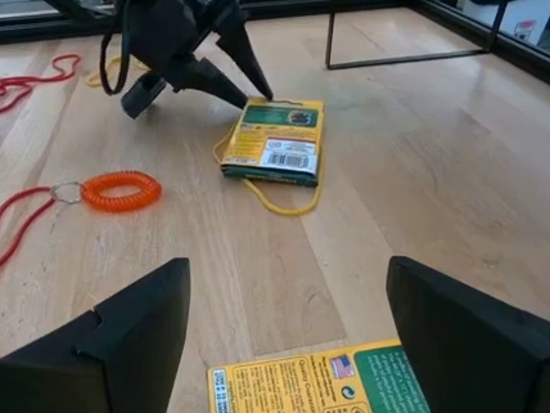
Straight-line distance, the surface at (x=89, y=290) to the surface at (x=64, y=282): 18 mm.
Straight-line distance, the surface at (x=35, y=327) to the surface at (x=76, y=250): 58 mm.
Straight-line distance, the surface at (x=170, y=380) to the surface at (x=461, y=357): 58 mm.
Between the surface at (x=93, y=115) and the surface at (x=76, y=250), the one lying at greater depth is the surface at (x=93, y=115).
